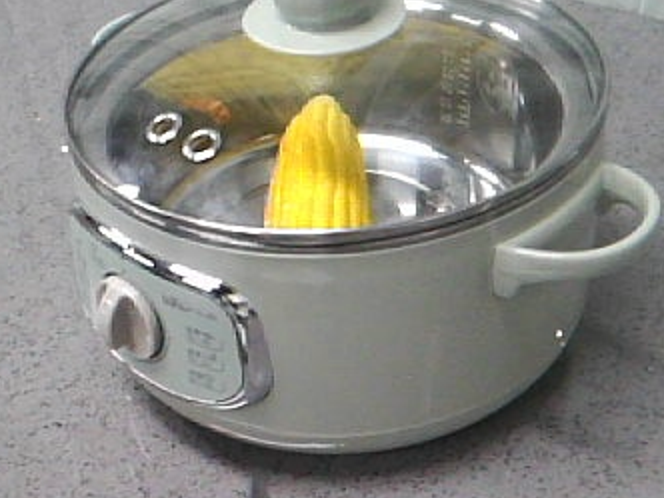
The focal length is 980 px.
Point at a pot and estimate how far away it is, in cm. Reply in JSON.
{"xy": [381, 333], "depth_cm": 38.2}
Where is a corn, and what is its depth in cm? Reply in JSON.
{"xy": [319, 189], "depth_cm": 45.7}
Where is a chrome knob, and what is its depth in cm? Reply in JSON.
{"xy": [127, 323], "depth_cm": 41.5}
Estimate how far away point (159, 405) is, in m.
0.495
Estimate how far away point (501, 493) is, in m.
0.435
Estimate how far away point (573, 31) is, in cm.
44.5
